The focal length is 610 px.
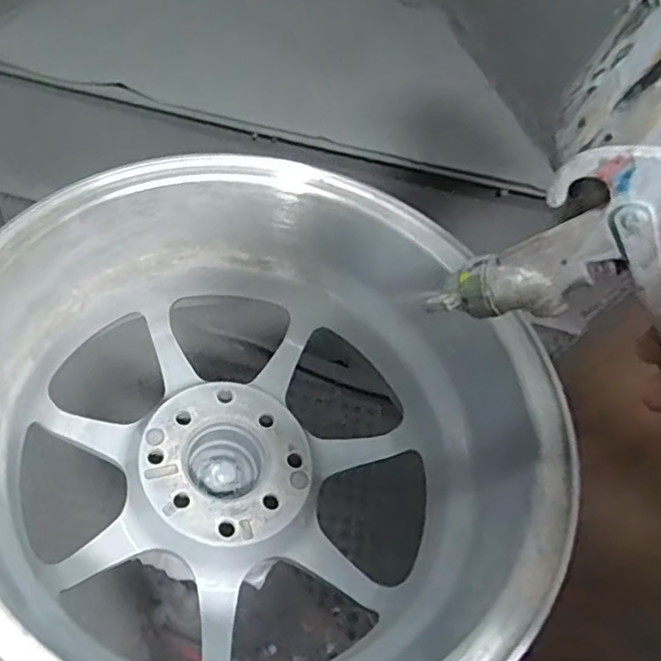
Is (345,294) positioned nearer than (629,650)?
Yes

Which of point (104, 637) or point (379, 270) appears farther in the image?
point (104, 637)

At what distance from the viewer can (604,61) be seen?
0.26 m

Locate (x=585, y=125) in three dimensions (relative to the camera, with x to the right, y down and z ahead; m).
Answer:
(0.094, -0.079, 0.265)

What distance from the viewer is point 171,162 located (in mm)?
471

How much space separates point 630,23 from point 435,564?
1.129 feet

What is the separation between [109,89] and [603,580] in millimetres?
1114

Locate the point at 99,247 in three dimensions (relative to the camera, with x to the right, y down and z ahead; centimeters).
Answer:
(-19.1, -6.8, 47.4)

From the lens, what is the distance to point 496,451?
48.4cm

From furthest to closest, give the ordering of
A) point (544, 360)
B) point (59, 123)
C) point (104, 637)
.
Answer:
point (104, 637)
point (59, 123)
point (544, 360)

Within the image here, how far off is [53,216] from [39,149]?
2.676 feet

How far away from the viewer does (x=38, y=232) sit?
1.325 feet

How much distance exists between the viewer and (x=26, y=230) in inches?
15.78

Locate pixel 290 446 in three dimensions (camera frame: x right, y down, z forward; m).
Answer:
(-0.037, 0.097, 0.505)

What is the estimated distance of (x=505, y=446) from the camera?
483mm

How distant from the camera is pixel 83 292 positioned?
48.1cm

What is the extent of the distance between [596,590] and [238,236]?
2.673 feet

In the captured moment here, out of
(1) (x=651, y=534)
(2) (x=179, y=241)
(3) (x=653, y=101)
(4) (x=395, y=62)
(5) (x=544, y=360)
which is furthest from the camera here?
(4) (x=395, y=62)

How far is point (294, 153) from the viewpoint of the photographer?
3.452 feet

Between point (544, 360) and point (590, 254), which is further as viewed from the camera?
point (544, 360)

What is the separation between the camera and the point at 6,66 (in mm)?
980

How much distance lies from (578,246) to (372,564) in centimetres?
133.8

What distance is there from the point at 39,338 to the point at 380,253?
0.928ft
